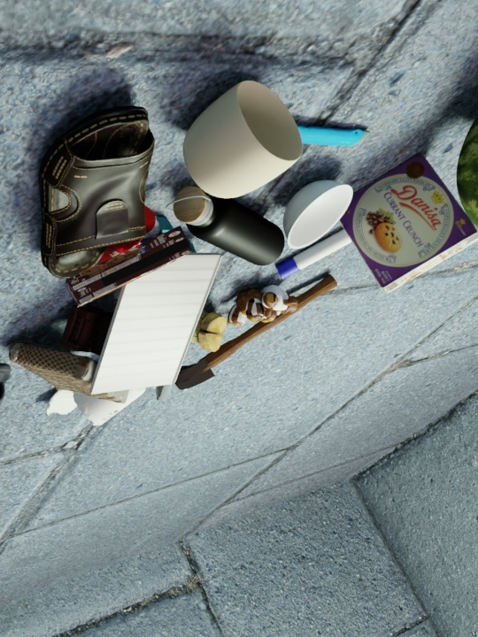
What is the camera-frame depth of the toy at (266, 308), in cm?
130.0
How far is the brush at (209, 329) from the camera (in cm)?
125.9
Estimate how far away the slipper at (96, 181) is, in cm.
84.0
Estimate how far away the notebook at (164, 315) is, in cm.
107.2
